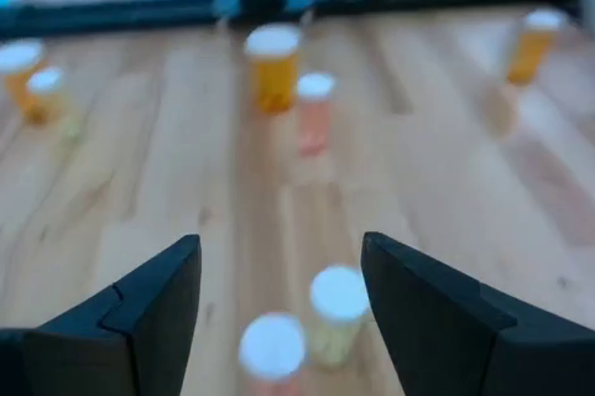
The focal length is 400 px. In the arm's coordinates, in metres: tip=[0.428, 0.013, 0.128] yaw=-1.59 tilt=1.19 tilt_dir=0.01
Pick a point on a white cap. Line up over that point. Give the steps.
White cap: at (273, 337)
Going straight down, the gripper lands at: (282, 368)
Error right in the picture ~ -0.002 m
Error up in the picture ~ 0.013 m
Picture right, in the arm's axes = (cos(yaw), sin(yaw)) = (cos(-1.59), sin(-1.59)) = (-0.019, -1.000)
Picture up, in the arm's axes = (-sin(yaw), cos(yaw)) = (1.000, -0.019)
Move = error right * picture right + error up * picture up = -0.002 * (-0.019, -1.000) + 0.013 * (1.000, -0.019) = (0.013, 0.002) m
New position = tip + move = (0.428, 0.013) + (0.013, 0.002) = (0.441, 0.015) m
Distance to move = sqrt(0.013**2 + 0.002**2) = 0.013 m
Already lined up (within 0.02 m)? 0.013 < 0.02, so yes
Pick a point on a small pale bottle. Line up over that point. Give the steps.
Small pale bottle: at (340, 301)
Going straight down, the gripper lands at: (282, 368)
Error right in the picture ~ 0.027 m
Error up in the picture ~ 0.029 m
Picture right, in the arm's axes = (cos(yaw), sin(yaw)) = (cos(-1.59), sin(-1.59)) = (-0.019, -1.000)
Picture up, in the arm's axes = (-sin(yaw), cos(yaw)) = (1.000, -0.019)
Move = error right * picture right + error up * picture up = 0.027 * (-0.019, -1.000) + 0.029 * (1.000, -0.019) = (0.028, -0.028) m
New position = tip + move = (0.428, 0.013) + (0.028, -0.028) = (0.456, -0.015) m
Distance to move = sqrt(0.028**2 + (-0.028)**2) = 0.040 m
Already lined up (within 0.02 m)? 0.040 >= 0.02, so no
